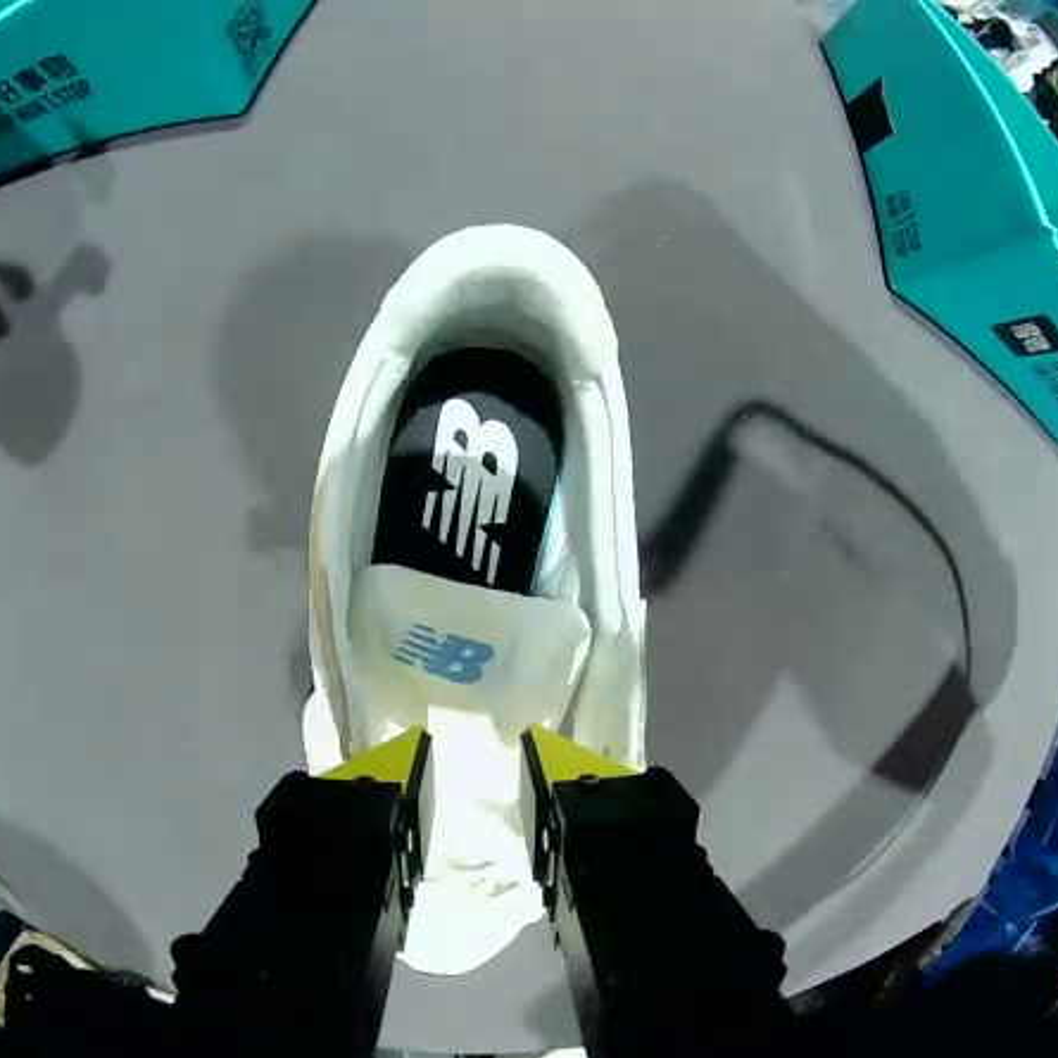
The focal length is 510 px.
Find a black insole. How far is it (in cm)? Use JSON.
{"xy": [479, 438], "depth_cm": 16.4}
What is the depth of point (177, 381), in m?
0.192
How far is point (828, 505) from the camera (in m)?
0.221
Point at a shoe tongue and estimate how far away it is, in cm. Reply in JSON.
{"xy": [436, 643], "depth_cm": 11.9}
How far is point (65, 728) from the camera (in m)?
0.201
